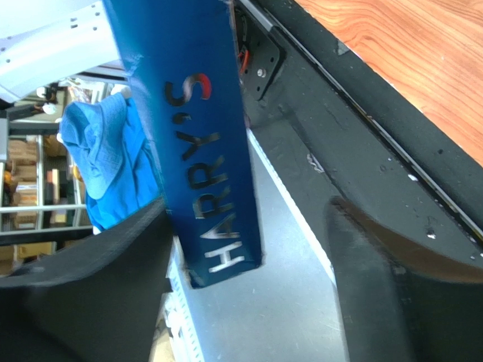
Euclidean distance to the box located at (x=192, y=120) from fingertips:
5.6cm.
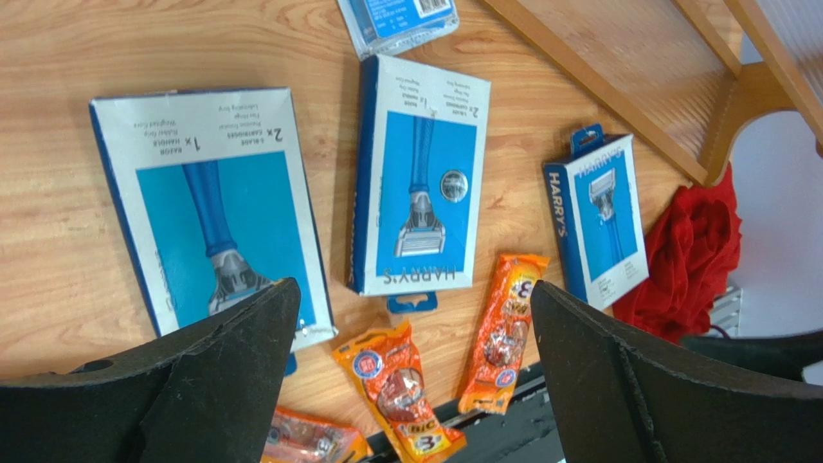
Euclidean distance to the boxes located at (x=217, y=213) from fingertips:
18.7cm.
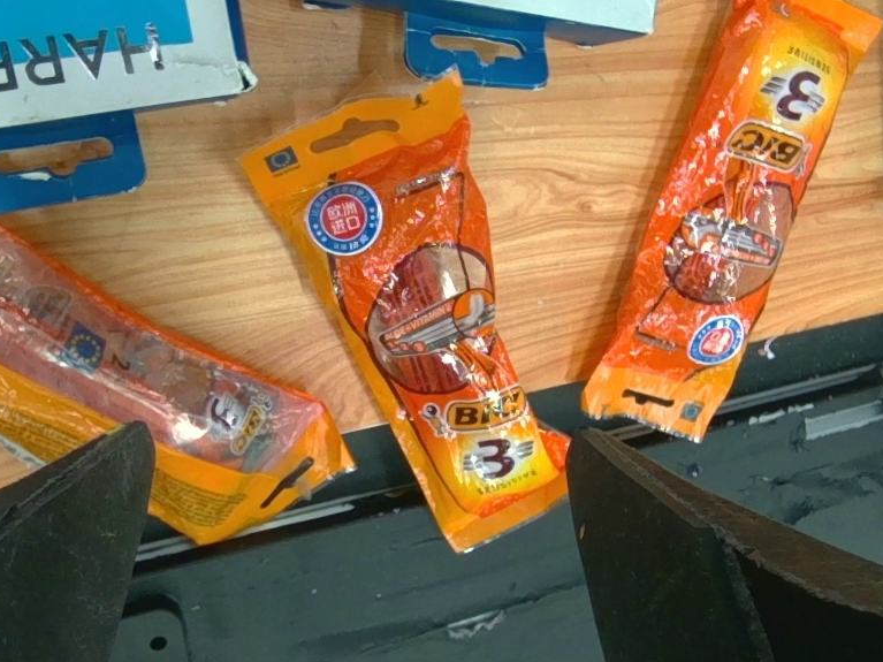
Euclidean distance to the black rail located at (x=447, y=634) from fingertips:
21.5cm.
